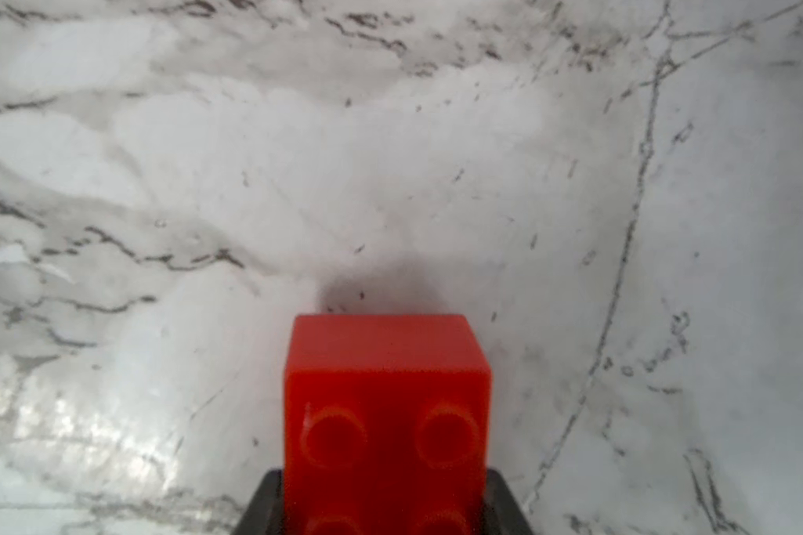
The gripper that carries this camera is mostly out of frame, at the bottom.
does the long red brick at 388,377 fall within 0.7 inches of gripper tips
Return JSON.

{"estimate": false}

